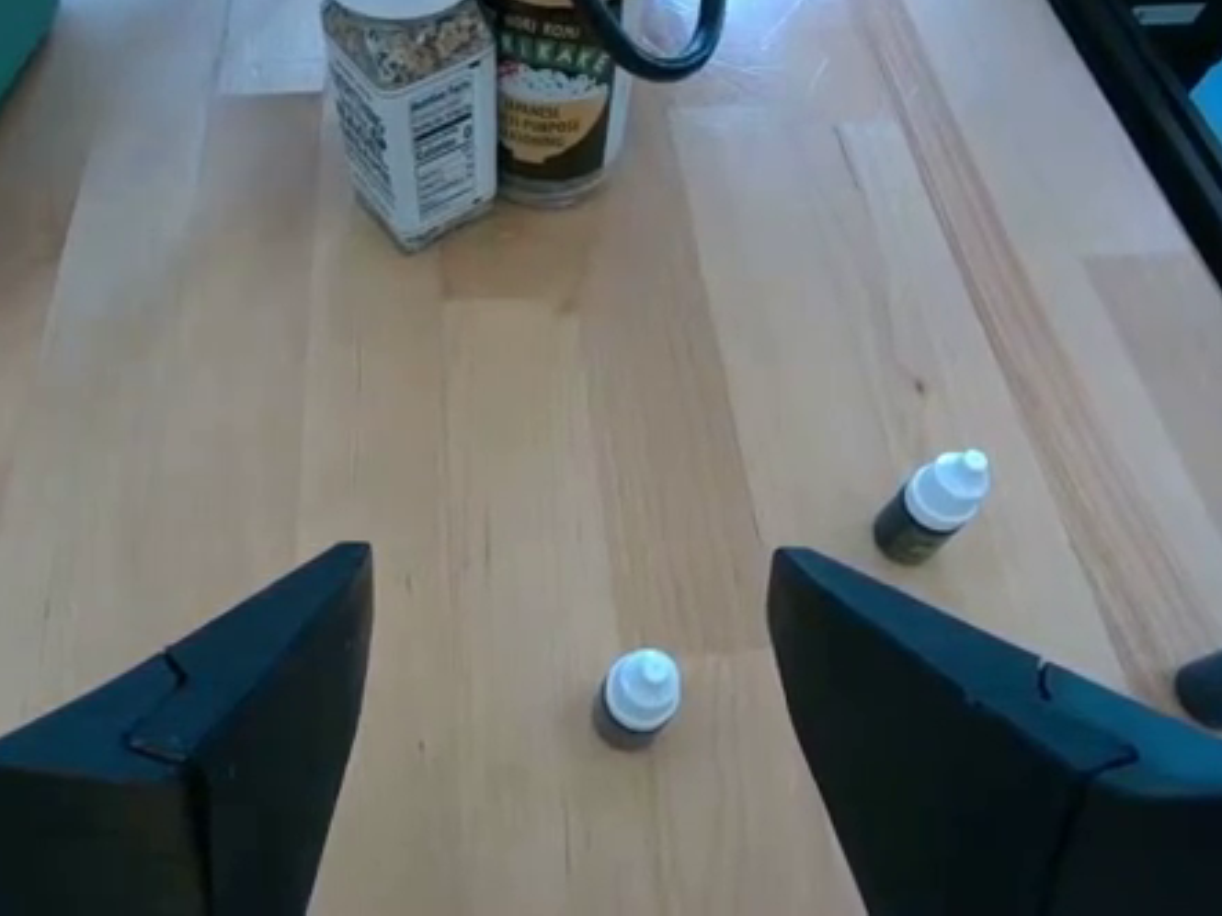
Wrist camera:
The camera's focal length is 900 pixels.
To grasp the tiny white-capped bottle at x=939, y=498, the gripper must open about 19 millimetres.
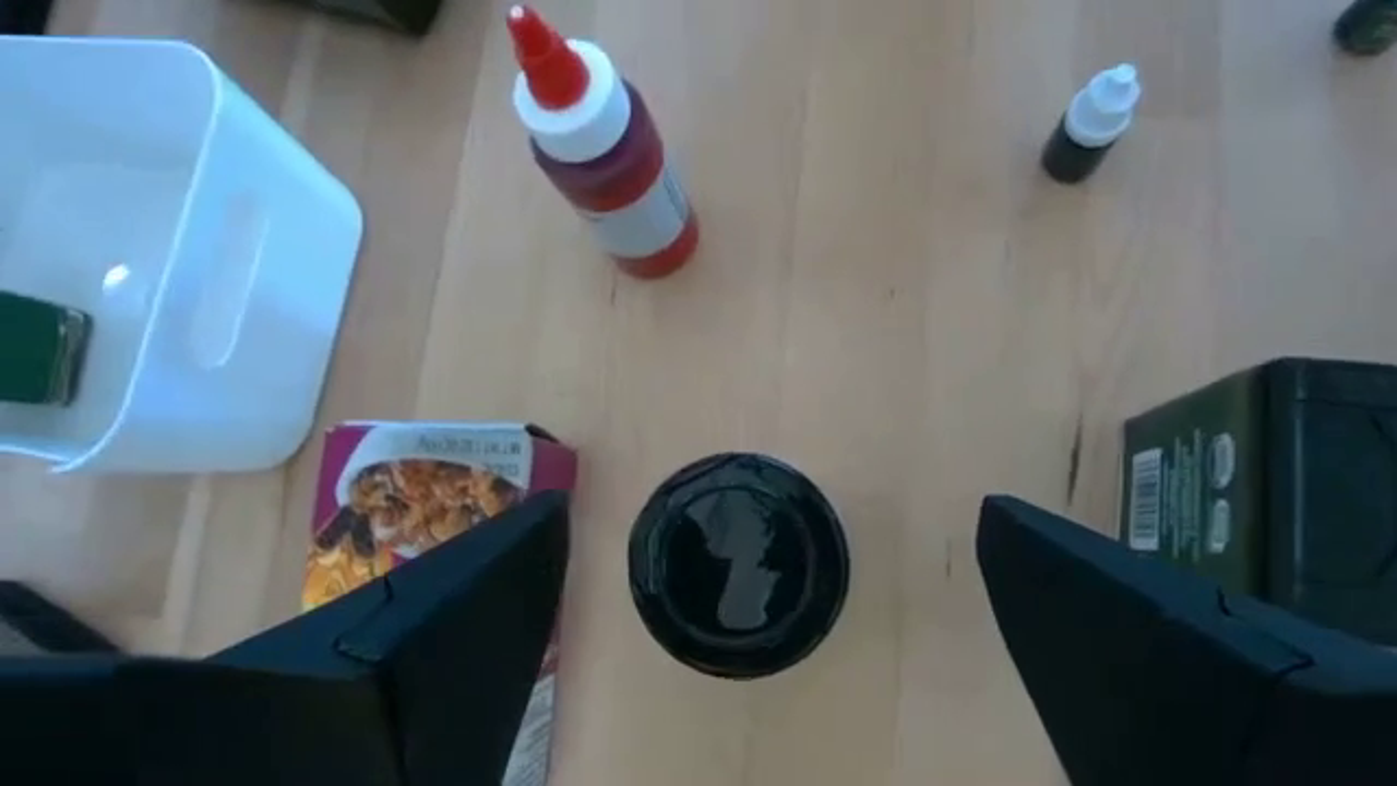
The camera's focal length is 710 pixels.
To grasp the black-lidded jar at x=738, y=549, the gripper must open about 43 millimetres.
